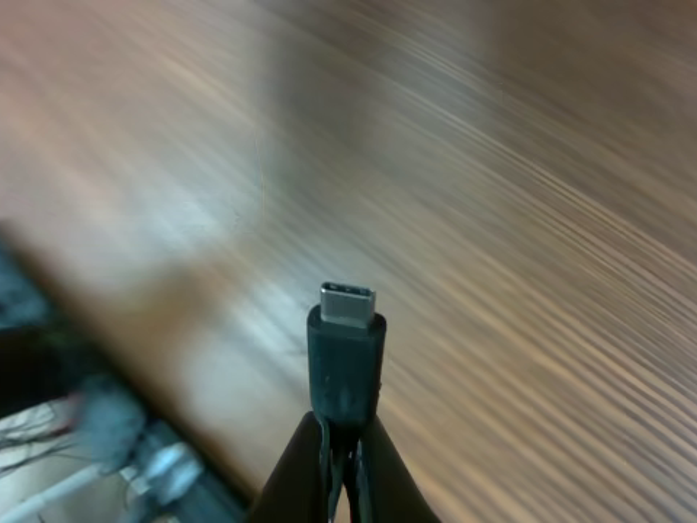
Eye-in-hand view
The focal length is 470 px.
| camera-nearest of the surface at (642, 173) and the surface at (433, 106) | the surface at (642, 173) |
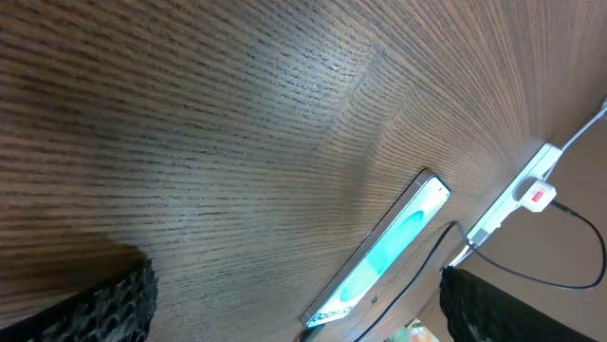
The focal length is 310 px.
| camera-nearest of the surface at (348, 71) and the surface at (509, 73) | the surface at (348, 71) |
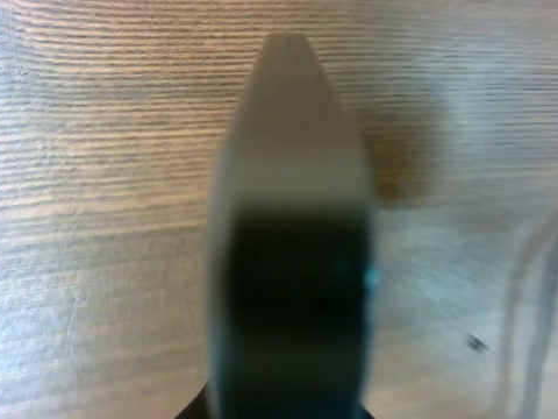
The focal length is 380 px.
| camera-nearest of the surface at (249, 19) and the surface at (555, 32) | the surface at (249, 19) |
